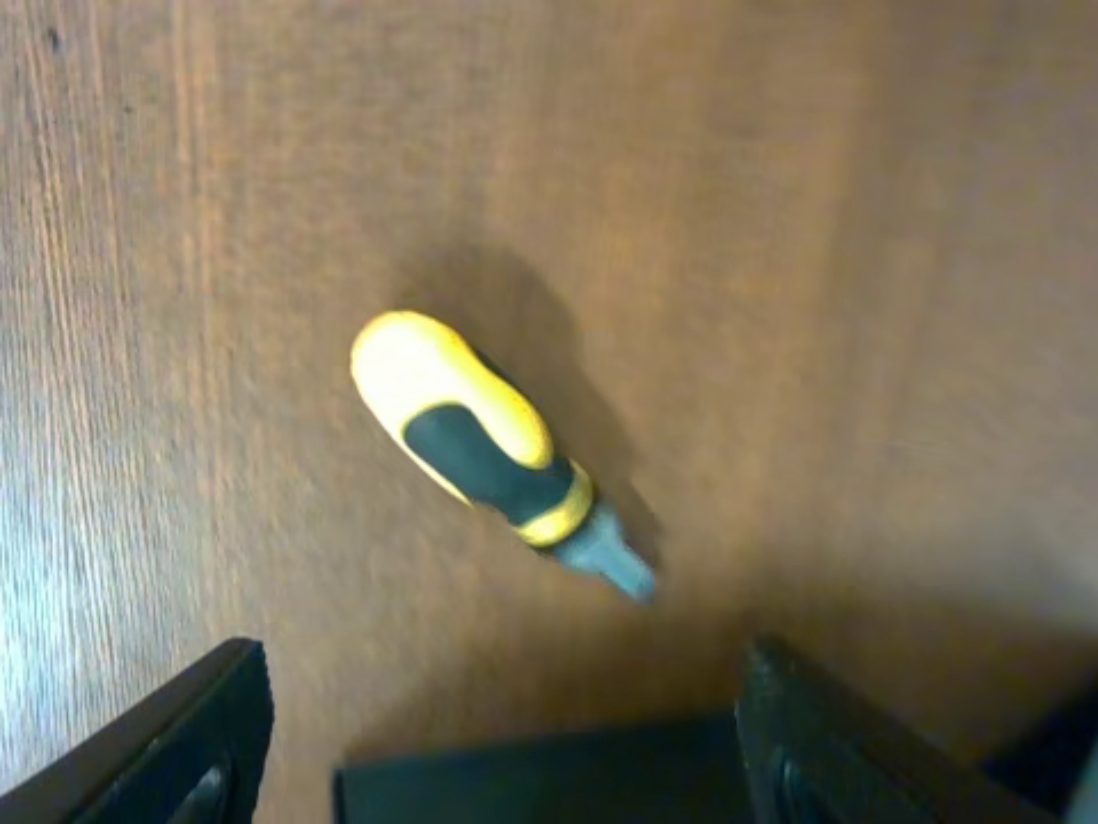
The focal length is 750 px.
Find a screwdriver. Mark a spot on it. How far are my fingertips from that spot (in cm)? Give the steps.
Where the fingertips would meet: at (503, 676), depth ≈ 9.5 cm
Screwdriver: at (454, 413), depth ≈ 16.4 cm
Ahead = object depth - fingertip depth = 16.4 - 9.5 = 6.9 cm
Right of the fingertips ≈ -1.1 cm
Down from the fingertips ≈ -3.4 cm
Distance = √(ahead² + right² + down²) = √(6.9² + (-1.1)² + (-3.4)²) = 7.8 cm
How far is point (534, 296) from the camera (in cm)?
19.2
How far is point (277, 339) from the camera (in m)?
0.18
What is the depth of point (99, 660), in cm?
19.6
